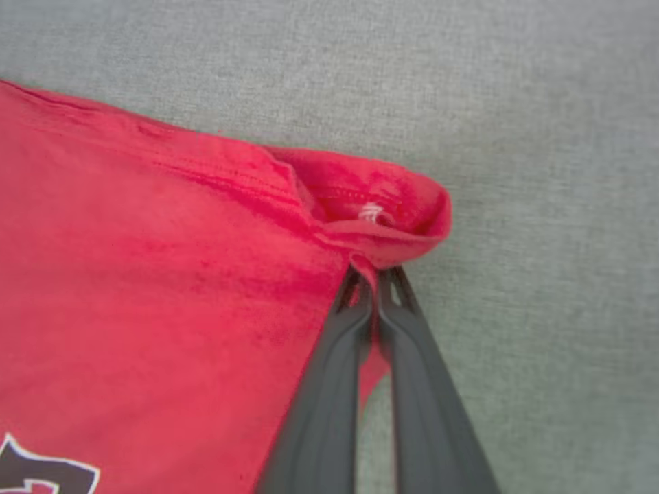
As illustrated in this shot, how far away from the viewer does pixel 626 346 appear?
0.384ft

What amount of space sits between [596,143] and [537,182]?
3.1cm

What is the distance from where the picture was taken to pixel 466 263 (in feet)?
0.418

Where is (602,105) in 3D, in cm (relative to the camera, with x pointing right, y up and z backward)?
(11.5, 6.0, -12.5)

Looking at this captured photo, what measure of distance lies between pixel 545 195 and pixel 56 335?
0.695ft

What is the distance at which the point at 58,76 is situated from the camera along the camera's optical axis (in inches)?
6.46

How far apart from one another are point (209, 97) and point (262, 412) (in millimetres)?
133

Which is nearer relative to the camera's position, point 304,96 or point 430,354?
point 430,354

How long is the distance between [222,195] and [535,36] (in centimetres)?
15.3

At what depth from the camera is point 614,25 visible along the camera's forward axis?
5.14 inches

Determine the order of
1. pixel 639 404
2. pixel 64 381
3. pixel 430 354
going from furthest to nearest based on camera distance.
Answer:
pixel 64 381, pixel 639 404, pixel 430 354

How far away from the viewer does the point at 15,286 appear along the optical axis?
15.6cm

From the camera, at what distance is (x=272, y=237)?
0.140m

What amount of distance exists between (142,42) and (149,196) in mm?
74

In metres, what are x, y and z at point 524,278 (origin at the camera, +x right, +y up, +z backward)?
(0.077, -0.013, -0.124)

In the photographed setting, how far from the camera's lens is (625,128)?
0.123m

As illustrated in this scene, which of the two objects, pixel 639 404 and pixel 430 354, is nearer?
pixel 430 354

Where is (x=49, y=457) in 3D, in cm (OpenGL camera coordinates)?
(-11.7, -8.8, -14.7)

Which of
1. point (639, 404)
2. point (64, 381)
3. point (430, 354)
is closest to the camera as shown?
point (430, 354)

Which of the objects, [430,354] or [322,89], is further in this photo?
[322,89]

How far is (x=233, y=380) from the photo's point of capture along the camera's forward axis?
138 millimetres

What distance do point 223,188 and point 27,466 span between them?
14.6cm

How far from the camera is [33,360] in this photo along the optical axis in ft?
0.499
